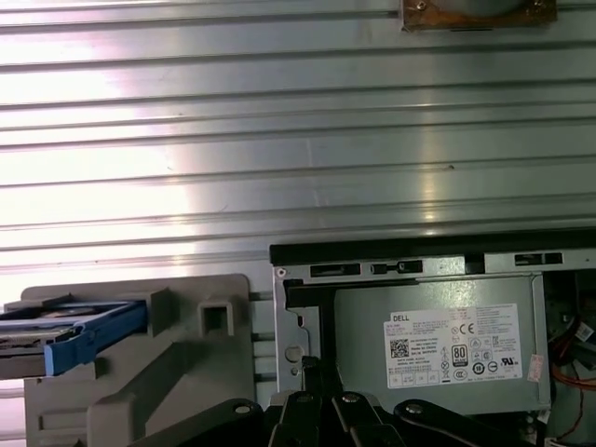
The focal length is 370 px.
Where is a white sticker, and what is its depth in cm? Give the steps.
Position in the image: (460, 345)
Edges: (386, 350), (519, 341)
Size in the image = √((519 − 386)² + (350 − 341)²) = 133 px
True size ≈ 7.6 cm
Distance from the camera = focal length × true size ÷ size in the image = 370 × 7.6 ÷ 133 = 21.1 cm
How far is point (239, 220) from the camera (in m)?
0.363
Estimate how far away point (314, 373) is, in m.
0.141
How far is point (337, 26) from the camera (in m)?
0.371
